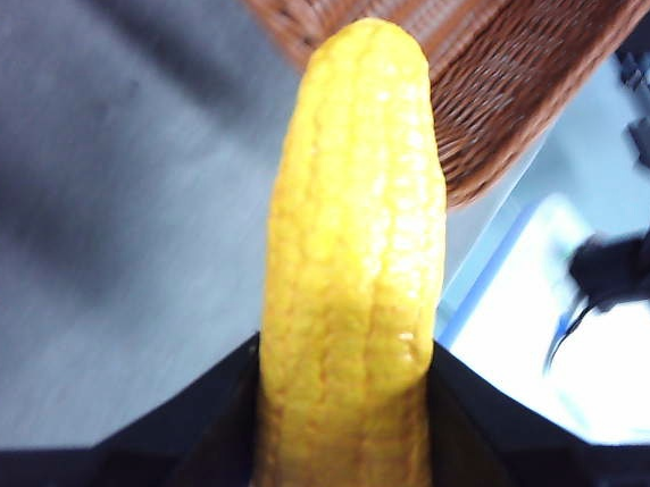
Looking through the camera, the point at (228, 269) is about 319 mm away.
From the point at (51, 238) to the point at (228, 269) it is 96 mm.
Seen from the camera, the point at (441, 21) lies further off than the point at (373, 192) by about 226 mm.
The distance from the point at (273, 438) to the point at (373, 192) is 54 mm.
Measured point to point, the point at (441, 21) and the point at (249, 312) are 222 mm apart.
Compared with the point at (51, 238), the point at (249, 312) is farther from the lens by 43 mm.
Comparing the point at (273, 438) with the point at (213, 339), the nearer to the camera is the point at (273, 438).
